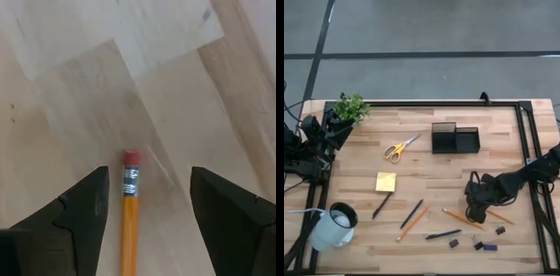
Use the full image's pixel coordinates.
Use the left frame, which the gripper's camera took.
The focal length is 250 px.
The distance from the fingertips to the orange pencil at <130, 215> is 0.9 inches.
